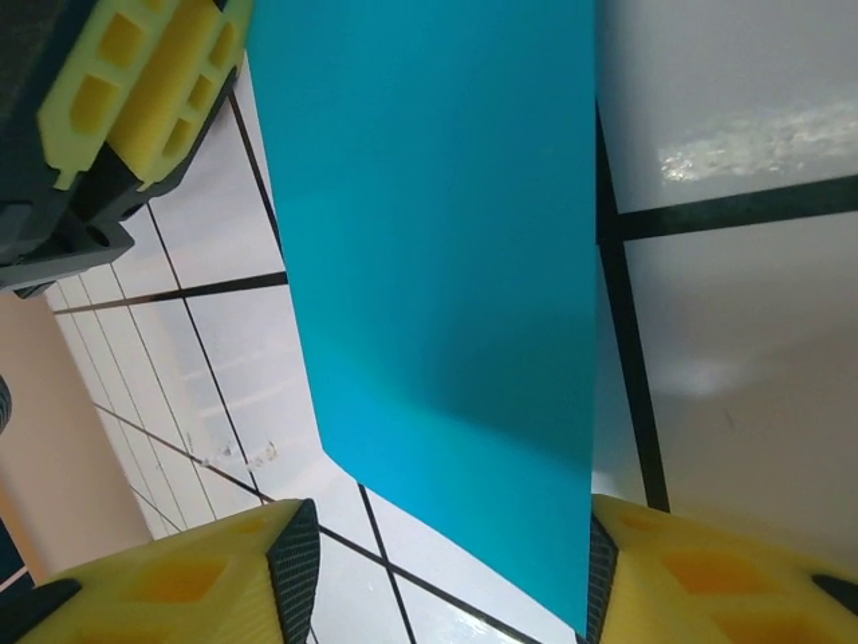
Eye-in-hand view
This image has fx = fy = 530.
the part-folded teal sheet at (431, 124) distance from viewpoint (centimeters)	8.9
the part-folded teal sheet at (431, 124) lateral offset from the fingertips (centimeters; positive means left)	0.2
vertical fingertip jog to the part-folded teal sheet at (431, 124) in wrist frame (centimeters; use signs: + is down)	-6.3
